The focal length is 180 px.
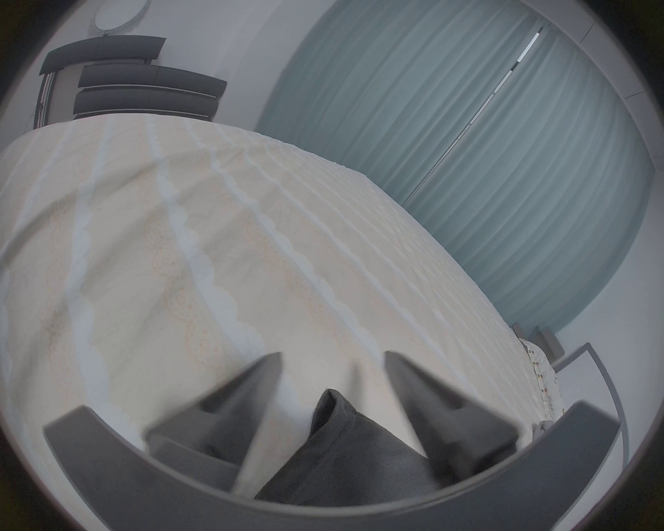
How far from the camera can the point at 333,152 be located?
128.8 cm

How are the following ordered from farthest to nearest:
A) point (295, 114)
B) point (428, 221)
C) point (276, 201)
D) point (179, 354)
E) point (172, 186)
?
point (295, 114)
point (428, 221)
point (276, 201)
point (172, 186)
point (179, 354)

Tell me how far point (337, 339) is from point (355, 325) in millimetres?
25

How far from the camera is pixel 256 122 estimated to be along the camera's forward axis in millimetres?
1522

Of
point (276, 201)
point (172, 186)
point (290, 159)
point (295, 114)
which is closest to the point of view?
point (172, 186)

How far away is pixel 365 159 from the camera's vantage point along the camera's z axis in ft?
3.896

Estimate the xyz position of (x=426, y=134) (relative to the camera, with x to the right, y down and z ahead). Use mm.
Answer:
(642, -873, 934)

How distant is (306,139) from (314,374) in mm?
1739

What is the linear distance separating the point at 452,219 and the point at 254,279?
1301mm

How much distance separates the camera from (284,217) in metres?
0.191

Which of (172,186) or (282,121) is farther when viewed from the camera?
(282,121)

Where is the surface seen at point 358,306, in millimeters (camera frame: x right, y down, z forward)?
(26, 36, 159)

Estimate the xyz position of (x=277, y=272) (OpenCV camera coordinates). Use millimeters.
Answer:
(-40, 5, 134)

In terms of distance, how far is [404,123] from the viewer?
0.974 m

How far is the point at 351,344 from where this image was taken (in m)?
0.126

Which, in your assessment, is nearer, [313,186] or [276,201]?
[276,201]

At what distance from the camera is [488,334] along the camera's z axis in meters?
0.360

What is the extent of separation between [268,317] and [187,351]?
0.050 metres

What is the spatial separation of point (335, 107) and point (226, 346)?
169.5 cm

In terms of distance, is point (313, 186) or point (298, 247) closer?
point (298, 247)

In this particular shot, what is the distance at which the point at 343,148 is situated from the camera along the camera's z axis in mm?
1237

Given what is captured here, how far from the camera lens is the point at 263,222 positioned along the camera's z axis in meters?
0.165

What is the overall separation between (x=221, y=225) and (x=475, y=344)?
417 mm
